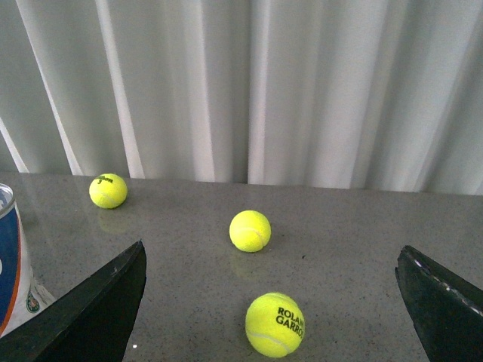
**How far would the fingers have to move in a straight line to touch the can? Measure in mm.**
roughly 233 mm

